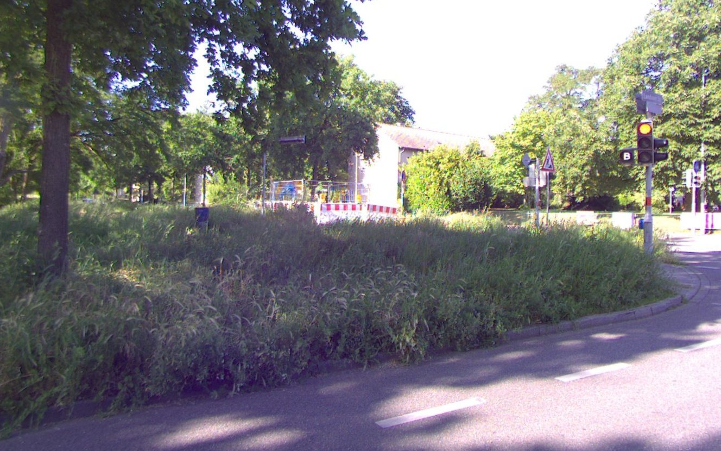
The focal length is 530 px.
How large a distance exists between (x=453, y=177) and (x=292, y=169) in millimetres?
19646

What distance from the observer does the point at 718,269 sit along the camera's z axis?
12.3m

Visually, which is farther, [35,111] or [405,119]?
[405,119]

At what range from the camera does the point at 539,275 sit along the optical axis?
7.35m

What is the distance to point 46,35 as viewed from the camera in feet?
17.3

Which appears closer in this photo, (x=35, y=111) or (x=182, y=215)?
(x=35, y=111)

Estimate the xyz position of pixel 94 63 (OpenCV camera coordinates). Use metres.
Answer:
(-4.02, -2.35, 7.79)

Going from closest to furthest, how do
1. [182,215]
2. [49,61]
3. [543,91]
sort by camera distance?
1. [49,61]
2. [182,215]
3. [543,91]

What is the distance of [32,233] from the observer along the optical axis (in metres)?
5.34

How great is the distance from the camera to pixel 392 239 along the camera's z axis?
863 centimetres

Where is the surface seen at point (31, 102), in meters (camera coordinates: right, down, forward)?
(-3.34, -1.19, 5.23)

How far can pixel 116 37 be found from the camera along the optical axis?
5055 millimetres

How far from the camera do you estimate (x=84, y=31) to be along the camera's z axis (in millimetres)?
4870

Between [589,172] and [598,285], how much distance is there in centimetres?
2973

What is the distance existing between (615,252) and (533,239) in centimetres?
156

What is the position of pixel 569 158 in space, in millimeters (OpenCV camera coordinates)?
(12881, -3959, 33381)

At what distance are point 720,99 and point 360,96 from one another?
1906cm

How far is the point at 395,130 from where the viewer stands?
6093cm

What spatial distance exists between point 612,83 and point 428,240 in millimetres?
27413

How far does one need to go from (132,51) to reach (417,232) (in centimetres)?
537

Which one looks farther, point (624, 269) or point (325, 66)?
point (624, 269)

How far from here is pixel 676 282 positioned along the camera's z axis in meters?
10.1

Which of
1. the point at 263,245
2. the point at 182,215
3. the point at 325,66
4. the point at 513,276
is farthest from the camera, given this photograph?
the point at 182,215
